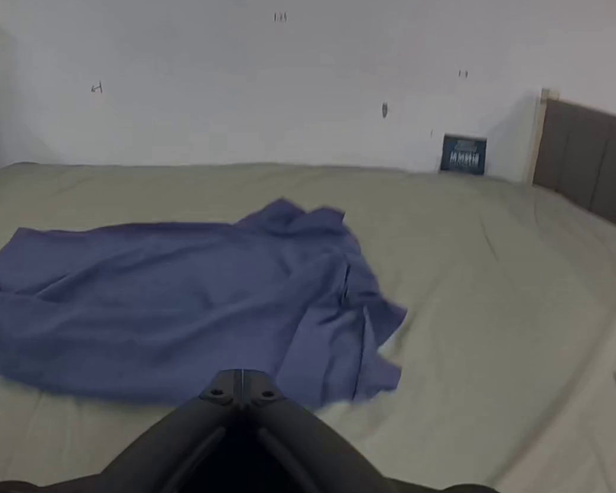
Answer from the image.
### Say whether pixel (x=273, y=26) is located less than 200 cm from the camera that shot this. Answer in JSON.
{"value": true}

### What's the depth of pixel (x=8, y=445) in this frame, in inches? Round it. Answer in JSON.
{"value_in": 7}

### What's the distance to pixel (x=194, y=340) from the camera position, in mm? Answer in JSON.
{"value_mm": 333}

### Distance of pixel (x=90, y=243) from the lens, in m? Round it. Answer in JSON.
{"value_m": 0.48}

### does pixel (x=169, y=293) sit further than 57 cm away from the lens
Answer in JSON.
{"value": false}

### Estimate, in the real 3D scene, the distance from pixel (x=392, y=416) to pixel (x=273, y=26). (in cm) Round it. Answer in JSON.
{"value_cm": 102}

